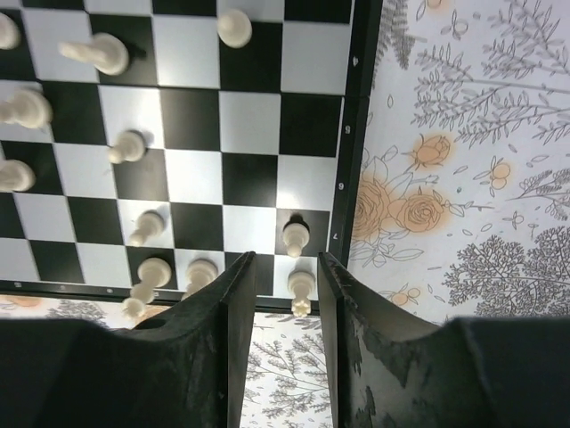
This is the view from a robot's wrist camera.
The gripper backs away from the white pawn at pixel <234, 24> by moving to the right.
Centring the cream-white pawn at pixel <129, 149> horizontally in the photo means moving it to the right.
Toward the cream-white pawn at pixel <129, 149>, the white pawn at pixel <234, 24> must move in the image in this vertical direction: down.
